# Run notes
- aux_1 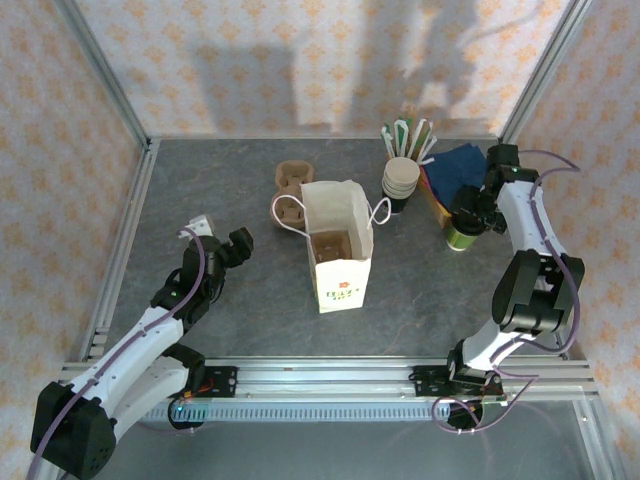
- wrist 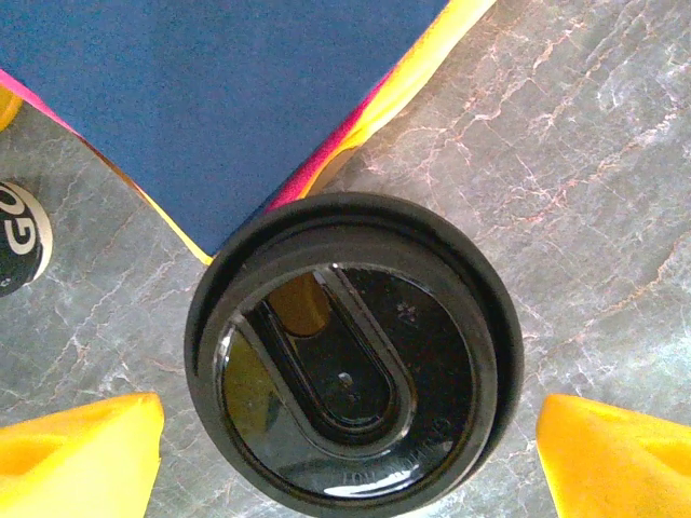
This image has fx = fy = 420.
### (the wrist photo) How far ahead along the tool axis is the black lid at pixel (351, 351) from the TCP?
0.010 m along the approach axis.

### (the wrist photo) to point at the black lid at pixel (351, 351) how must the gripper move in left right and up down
0.000 m left and 0.010 m up in the gripper's frame.

